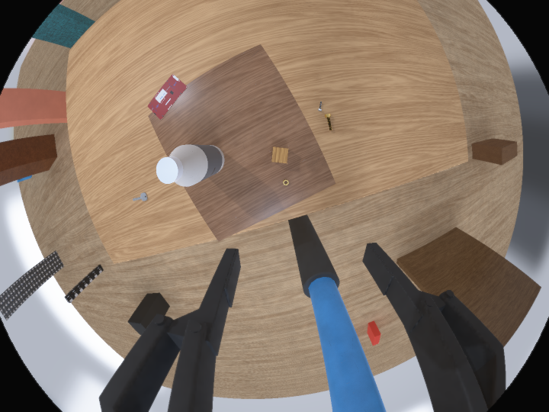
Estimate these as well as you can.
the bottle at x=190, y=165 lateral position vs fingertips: 4.7 inches left
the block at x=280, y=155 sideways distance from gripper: 0.3 inches left
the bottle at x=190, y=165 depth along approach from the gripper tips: 4.7 inches
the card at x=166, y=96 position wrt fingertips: 9.2 inches left, then 6.8 inches up, then 9.9 inches forward
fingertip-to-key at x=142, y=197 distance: 15.6 inches
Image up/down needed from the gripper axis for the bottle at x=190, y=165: up
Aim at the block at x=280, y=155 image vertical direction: up
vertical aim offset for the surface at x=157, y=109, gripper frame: 5.8 inches up
